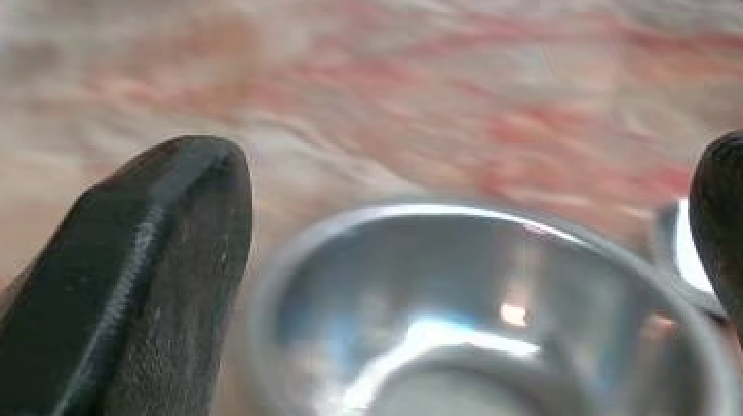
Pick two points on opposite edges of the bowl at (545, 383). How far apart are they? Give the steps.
Real size ≈ 11.6 cm
Endpoints: (247, 341), (741, 412)
Size in the image = √((741 − 247)² + (412 − 341)²) = 499 px
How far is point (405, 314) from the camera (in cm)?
25.5
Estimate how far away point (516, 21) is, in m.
0.615
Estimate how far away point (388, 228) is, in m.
0.256
